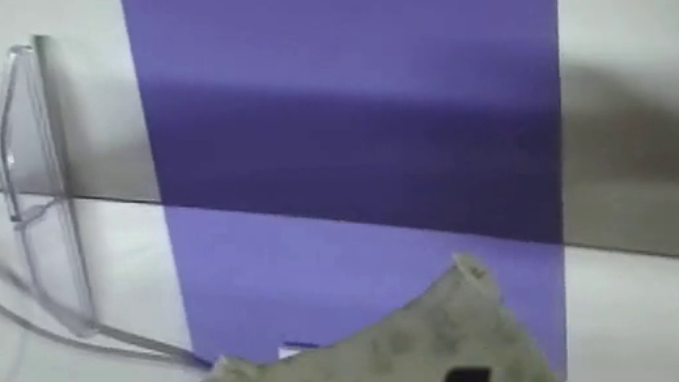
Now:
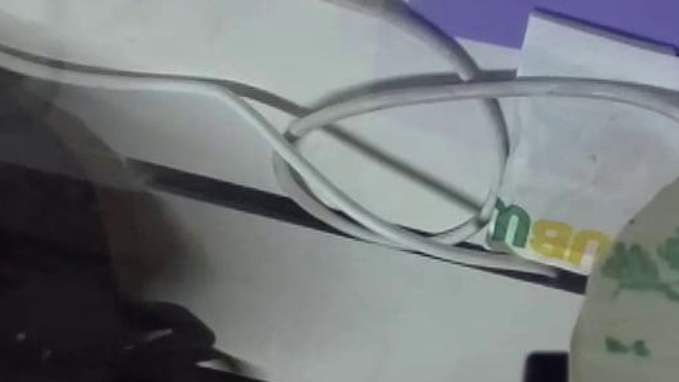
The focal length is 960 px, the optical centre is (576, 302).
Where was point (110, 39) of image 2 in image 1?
out of view
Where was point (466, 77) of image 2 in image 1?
out of view
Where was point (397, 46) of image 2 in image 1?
out of view
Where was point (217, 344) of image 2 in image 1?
out of view
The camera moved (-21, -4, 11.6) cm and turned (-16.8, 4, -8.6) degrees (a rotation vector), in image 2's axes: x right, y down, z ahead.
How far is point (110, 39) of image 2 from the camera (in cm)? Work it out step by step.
Same point in image 1: out of view, so can't triangulate
Depth by eye ≈ 55.2 cm
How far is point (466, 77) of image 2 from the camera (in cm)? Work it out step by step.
Same point in image 1: out of view, so can't triangulate
Depth by eye ≈ 53.3 cm
